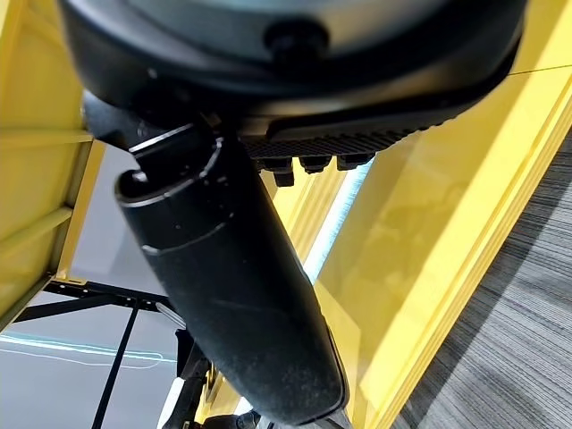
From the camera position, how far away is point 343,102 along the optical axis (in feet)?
0.193

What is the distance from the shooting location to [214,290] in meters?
0.066

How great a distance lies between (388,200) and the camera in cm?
72.7

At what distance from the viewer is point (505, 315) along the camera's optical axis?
0.579 meters

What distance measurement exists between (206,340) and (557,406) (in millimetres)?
715

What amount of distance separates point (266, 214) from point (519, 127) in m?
0.626

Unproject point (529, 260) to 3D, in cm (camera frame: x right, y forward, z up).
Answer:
(52.2, 57.0, -7.8)

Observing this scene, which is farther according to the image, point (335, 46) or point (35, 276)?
point (35, 276)

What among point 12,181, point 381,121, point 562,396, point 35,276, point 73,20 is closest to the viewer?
point 73,20

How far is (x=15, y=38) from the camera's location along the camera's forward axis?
0.273 meters

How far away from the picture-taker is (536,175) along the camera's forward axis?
18.29 inches

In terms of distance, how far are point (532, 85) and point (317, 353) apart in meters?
0.670

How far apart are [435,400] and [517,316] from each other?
277 millimetres

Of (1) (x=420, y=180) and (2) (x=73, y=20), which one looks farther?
(1) (x=420, y=180)

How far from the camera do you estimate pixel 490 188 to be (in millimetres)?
501

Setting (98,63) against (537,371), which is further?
(537,371)

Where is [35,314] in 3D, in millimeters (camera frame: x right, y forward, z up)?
(-534, 576, -193)

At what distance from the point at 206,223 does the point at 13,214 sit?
52.6 cm

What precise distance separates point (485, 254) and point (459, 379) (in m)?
0.328

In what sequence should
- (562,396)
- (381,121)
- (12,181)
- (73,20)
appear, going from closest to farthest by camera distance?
(73,20) < (381,121) < (12,181) < (562,396)

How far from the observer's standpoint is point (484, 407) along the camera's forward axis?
0.565m

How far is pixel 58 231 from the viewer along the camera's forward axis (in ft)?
2.025

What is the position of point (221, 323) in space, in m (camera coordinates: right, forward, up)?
(-0.016, 0.070, -0.026)
